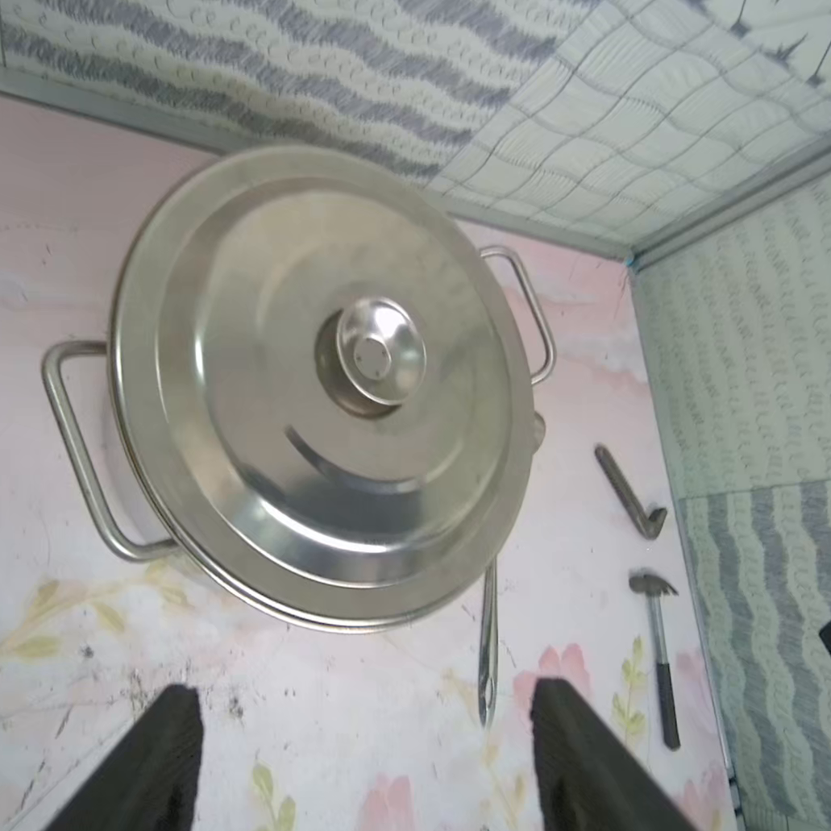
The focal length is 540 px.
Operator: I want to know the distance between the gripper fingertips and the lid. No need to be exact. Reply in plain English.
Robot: 0.19 meters, roughly.
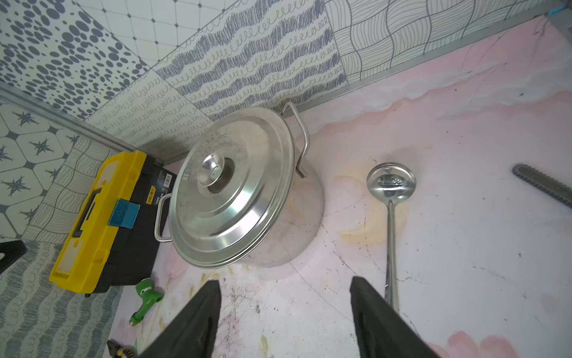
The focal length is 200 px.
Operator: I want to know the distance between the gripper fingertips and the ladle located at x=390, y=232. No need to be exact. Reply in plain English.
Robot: 0.30 meters, roughly.
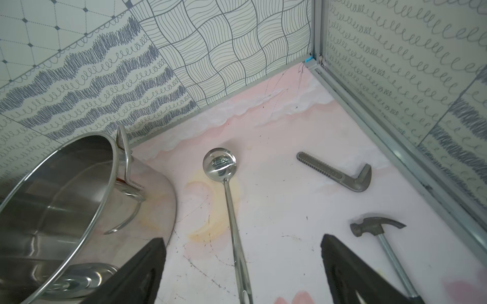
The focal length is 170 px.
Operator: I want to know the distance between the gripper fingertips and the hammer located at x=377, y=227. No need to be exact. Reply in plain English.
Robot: 0.25 meters, roughly.
